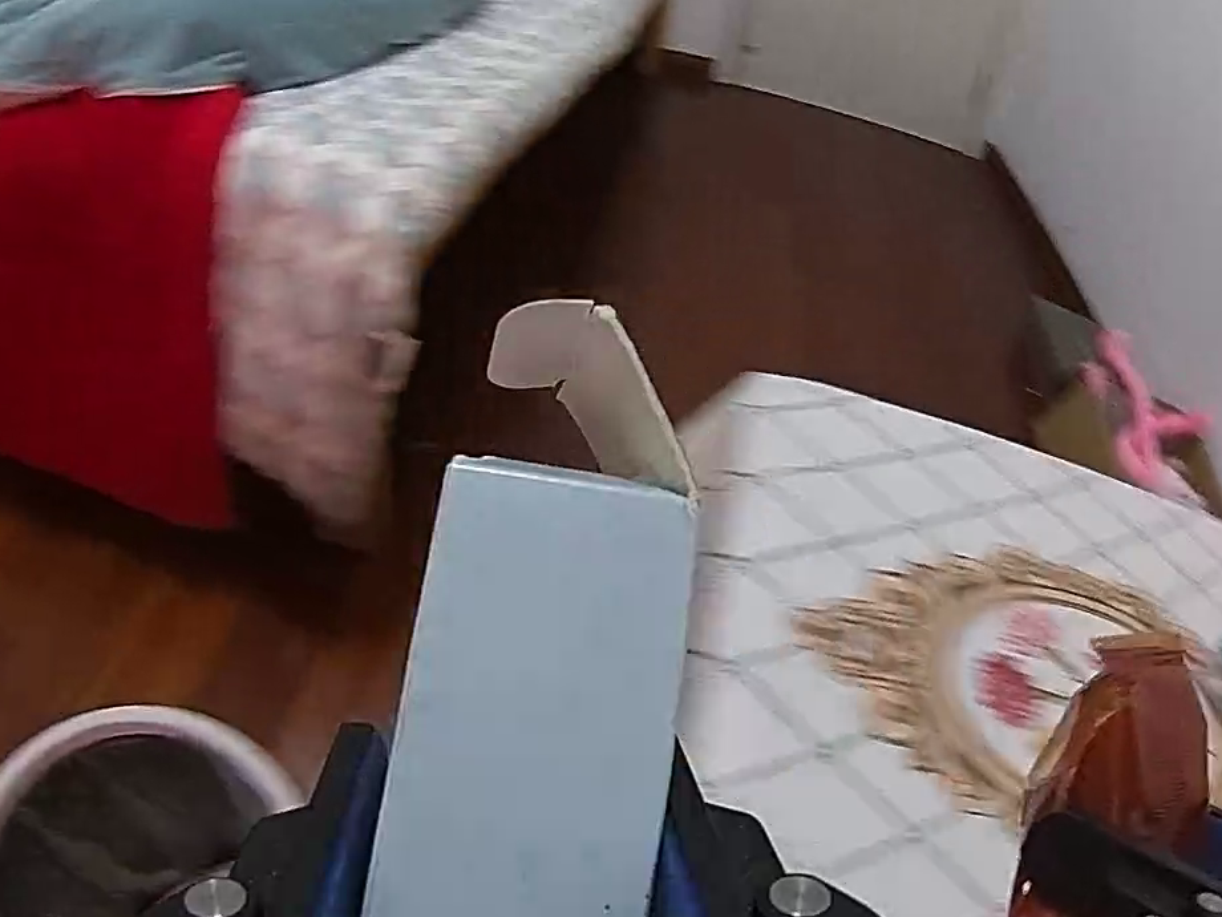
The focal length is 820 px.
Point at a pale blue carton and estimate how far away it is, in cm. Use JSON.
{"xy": [523, 824], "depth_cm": 8.7}
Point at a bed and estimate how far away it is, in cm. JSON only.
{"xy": [229, 158], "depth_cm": 60.9}
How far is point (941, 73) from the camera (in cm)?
197.7
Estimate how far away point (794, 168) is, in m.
1.833
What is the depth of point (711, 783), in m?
0.339
